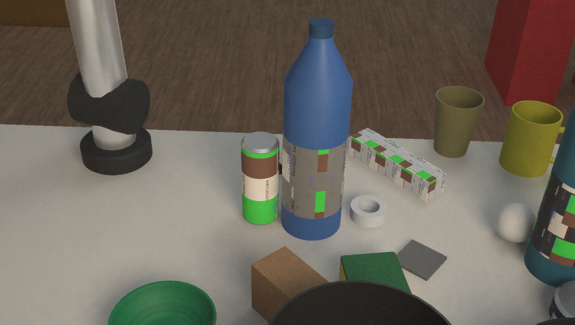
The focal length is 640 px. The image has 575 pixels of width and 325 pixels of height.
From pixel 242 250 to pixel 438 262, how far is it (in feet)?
0.88

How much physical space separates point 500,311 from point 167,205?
1.619 ft

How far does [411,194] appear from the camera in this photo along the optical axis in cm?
100.3

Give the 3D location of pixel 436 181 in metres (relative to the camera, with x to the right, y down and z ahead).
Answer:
(0.228, 0.030, 0.979)

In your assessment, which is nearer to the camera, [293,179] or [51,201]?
[293,179]

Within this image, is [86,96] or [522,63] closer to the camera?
[86,96]

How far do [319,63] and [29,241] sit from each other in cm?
47.7

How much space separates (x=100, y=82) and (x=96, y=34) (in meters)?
0.08

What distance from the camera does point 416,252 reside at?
885 millimetres

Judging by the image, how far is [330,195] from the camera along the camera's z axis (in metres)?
0.87

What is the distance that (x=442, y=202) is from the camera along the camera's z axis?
3.244 ft

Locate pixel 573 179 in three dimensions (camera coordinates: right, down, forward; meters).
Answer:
(0.340, 0.021, 0.759)

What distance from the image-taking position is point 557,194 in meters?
0.79

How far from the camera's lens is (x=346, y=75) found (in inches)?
31.25

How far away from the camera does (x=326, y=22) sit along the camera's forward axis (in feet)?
2.52

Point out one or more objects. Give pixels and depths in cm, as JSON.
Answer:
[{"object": "tile", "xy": [420, 259], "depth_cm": 87.3}, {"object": "box", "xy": [397, 164], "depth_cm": 100.5}, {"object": "can", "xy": [260, 177], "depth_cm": 87.8}]

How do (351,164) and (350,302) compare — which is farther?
(351,164)

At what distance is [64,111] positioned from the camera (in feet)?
8.98
